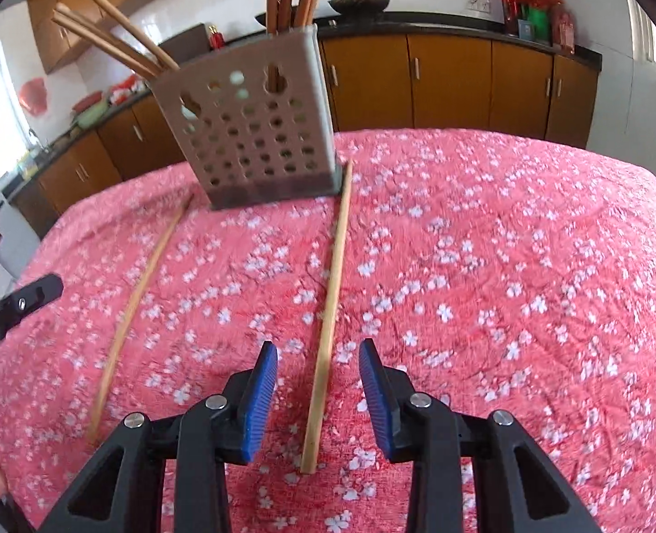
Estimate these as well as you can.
0.4 m: is pixel (x=404, y=226) farther than that from the camera? nope
So how far away from us is pixel (x=363, y=152) in this picture? (in meters) Digits only. 0.283
how far the tablecloth @ (x=502, y=278) from the grey perforated holder @ (x=256, y=141)
(in meters) Digits only. 0.203
